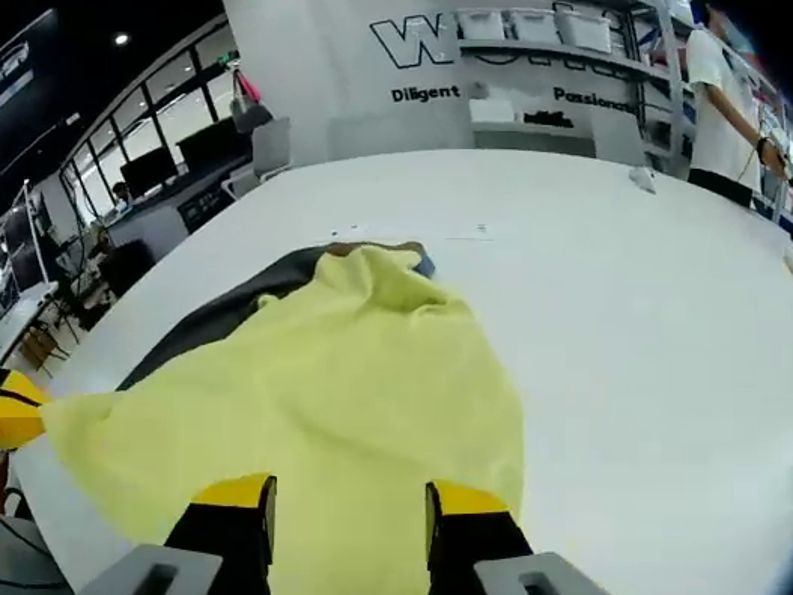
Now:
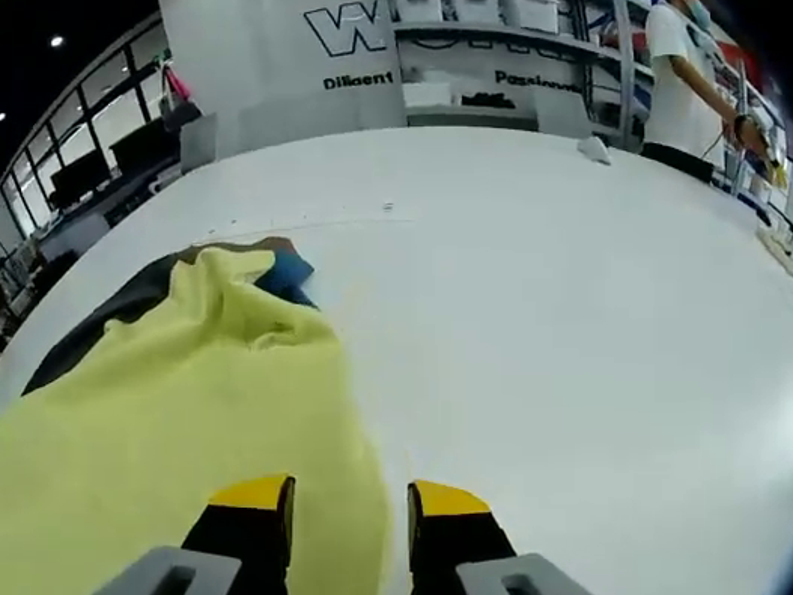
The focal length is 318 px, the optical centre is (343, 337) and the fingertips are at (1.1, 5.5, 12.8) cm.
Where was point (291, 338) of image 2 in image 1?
[444, 309]
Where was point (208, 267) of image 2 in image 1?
[370, 259]
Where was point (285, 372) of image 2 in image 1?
[442, 334]
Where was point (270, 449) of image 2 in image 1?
[430, 400]
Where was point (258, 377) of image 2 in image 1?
[417, 336]
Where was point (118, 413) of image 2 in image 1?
[293, 362]
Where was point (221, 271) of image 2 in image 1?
[388, 263]
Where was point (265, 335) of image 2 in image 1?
[422, 307]
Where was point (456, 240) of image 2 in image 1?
[534, 257]
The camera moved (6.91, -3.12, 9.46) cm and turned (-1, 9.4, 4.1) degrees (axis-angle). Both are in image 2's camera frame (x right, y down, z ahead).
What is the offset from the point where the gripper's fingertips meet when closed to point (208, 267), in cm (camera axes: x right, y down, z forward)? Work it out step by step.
In image 1: (370, 259)
Lens distortion: too large to triangulate
Depth ≈ 22.5 cm
Right of the camera ≈ -10.4 cm
Down from the camera ≈ -5.4 cm
Offset = (right, down, depth) − fingertips = (-10.4, -5.4, 22.5) − (1.1, 5.5, 12.8) = (-11.5, -10.9, 9.7) cm
Between the fingers? no
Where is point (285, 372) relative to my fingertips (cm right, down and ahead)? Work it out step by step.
In image 1: (442, 334)
Lens distortion: small
With the camera's turn undone = (442, 334) rotated by (1, -9.4, -4.1) degrees = (387, 324)
Parallax in x = 387 − 285 = 102 px
Pixels from centre = 387 − 343 = 44 px
Depth = (focal length × move right − pixels from centre × move ahead) ÷ parallax = (318 × 6.91 − 44 × 9.46) ÷ 102 = (2197.38 − 416.24) ÷ 102 = 1781.14 ÷ 102 = 17.5 cm
Right of the camera = (x − centre x) × depth ÷ focal length = (285 − 343) × 17.5 ÷ 318 = -3.2 cm
Down from the camera = (y − centre y) × depth ÷ focal length = (372 − 337) × 17.5 ÷ 318 = 1.9 cm
Offset = (right, down, depth) − fingertips = (-3.2, 1.9, 17.5) − (1.1, 5.5, 12.8) = (-4.3, -3.6, 4.7) cm
Between the fingers? no
